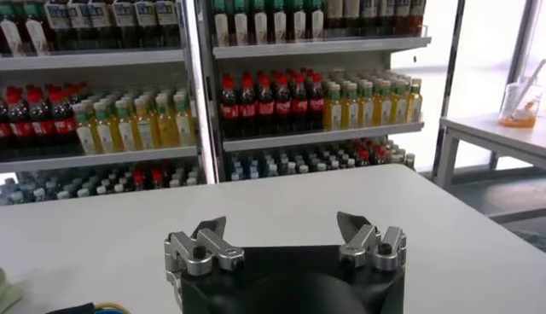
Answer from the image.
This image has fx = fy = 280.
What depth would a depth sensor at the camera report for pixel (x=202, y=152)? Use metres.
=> around 1.001 meters
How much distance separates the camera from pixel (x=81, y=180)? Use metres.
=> around 1.218 meters
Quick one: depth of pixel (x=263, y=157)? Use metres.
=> around 1.338 meters
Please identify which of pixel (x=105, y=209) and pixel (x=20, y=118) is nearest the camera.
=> pixel (x=105, y=209)
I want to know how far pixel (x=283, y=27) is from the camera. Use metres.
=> around 1.068 meters
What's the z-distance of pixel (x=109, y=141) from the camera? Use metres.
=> around 1.063 meters
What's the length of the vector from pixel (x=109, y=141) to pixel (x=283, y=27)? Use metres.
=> around 0.787 meters
